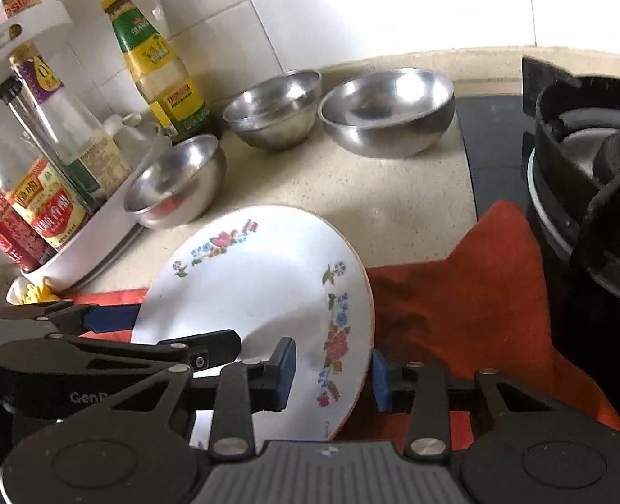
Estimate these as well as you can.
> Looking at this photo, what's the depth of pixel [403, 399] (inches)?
3.5 inches
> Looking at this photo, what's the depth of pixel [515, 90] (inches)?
11.4 inches
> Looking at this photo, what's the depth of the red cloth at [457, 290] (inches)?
6.4 inches
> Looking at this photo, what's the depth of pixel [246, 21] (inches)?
13.8 inches
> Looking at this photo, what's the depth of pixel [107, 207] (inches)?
12.7 inches
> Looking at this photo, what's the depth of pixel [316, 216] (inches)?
6.6 inches
